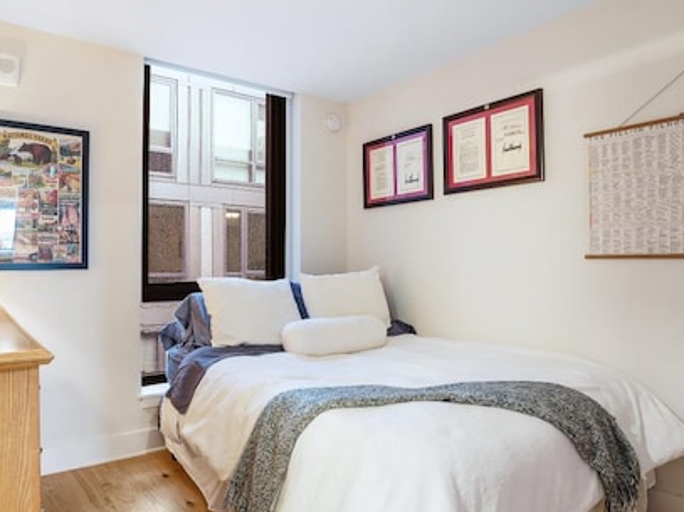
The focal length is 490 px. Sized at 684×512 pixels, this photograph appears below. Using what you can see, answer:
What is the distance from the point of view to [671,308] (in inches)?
88.1

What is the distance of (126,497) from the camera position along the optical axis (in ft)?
7.10

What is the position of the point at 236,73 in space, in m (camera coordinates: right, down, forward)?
(-0.70, -1.18, 3.15)

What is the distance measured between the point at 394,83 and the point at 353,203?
0.89 metres

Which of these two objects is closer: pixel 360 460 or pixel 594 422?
pixel 360 460

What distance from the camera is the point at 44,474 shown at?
7.85 feet

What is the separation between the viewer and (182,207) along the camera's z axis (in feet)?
12.3

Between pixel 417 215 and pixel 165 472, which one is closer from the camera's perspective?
pixel 165 472

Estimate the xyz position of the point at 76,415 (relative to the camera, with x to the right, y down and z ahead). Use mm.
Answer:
(-1470, 882, 2506)

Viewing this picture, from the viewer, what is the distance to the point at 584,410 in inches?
69.1

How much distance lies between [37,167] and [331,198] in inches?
78.2

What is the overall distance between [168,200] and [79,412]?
5.71ft

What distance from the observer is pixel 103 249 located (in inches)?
104

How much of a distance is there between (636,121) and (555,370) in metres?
1.18

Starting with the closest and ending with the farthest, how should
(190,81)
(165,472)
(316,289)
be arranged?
(165,472), (316,289), (190,81)

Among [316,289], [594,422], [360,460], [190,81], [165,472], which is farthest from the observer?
[190,81]

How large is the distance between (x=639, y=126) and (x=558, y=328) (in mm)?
986

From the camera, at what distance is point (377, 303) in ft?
10.0

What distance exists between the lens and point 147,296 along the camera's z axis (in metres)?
3.17

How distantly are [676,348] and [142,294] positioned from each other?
280 cm

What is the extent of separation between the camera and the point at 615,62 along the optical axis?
244 cm

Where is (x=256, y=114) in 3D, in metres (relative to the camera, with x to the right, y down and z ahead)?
(-0.73, -1.18, 4.07)

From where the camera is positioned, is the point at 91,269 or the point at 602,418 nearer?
the point at 602,418
